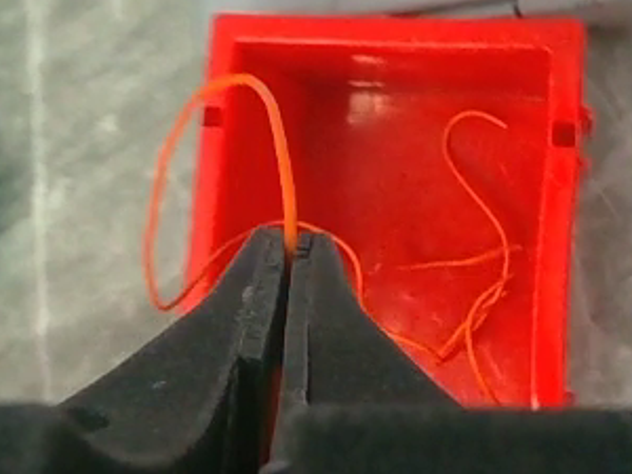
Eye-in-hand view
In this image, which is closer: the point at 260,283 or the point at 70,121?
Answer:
the point at 260,283
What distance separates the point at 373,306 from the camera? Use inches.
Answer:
14.0 inches
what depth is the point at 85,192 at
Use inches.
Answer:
15.7 inches
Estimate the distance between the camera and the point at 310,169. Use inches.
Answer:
14.3 inches
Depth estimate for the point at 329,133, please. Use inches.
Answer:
14.3 inches
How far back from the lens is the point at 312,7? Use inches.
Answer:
12.6 inches
